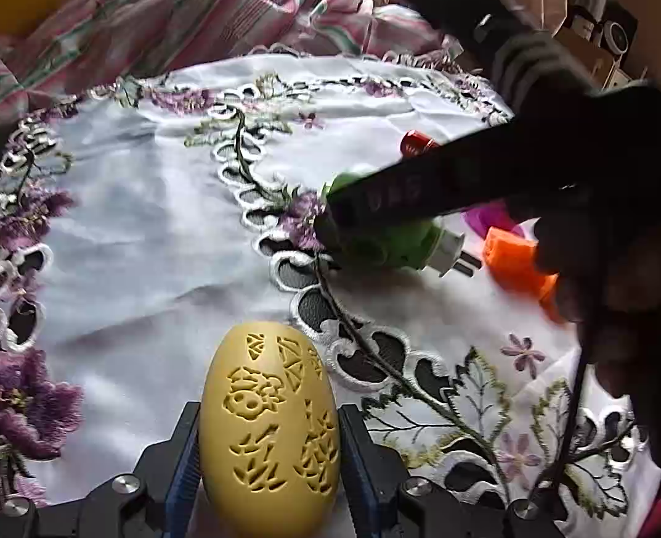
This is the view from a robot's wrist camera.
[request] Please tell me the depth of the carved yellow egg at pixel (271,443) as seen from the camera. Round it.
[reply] 9 cm
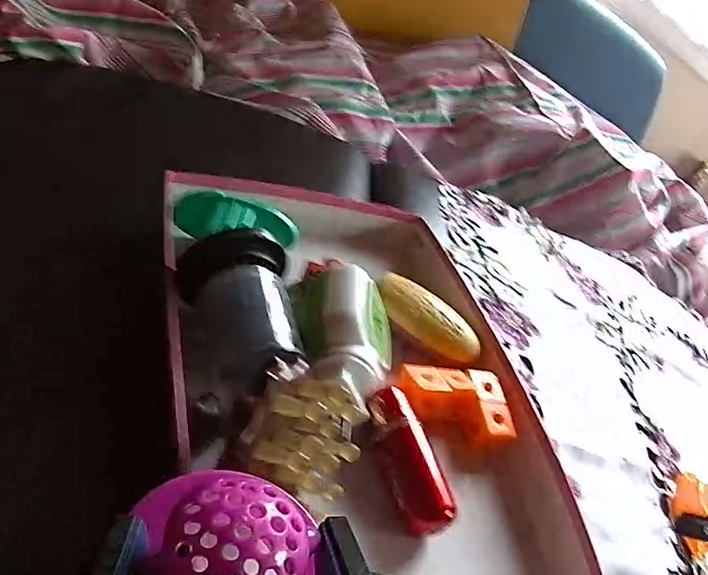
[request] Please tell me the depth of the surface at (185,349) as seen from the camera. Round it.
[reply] 23 cm
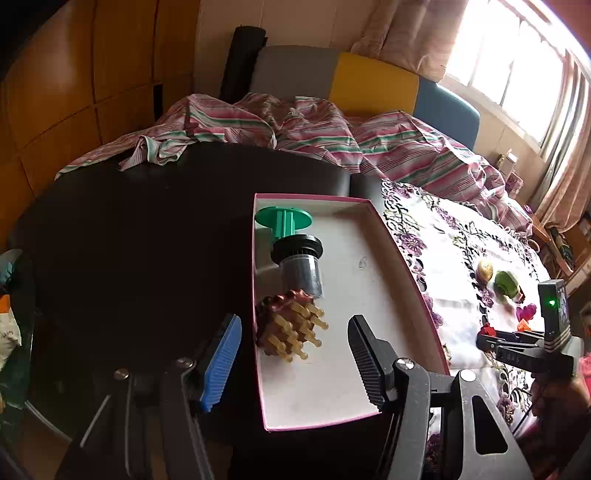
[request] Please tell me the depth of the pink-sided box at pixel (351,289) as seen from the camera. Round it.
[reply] 27 cm
